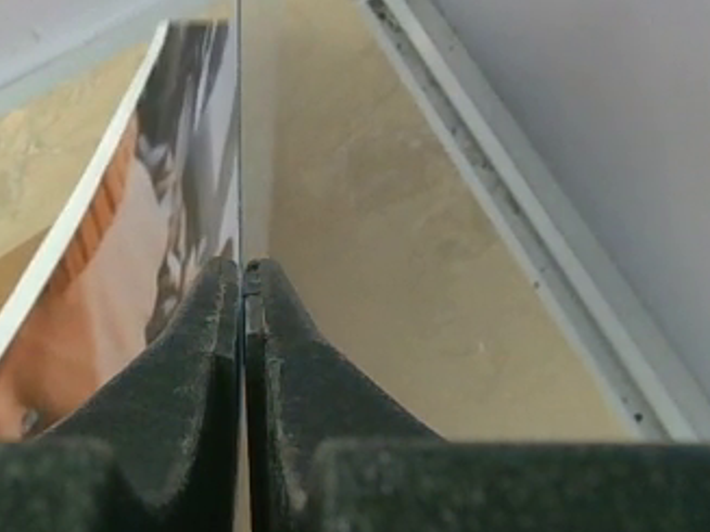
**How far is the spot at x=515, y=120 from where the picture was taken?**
~492 millimeters

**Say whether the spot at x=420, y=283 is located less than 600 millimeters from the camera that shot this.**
yes

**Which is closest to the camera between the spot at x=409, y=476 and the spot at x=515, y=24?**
the spot at x=409, y=476

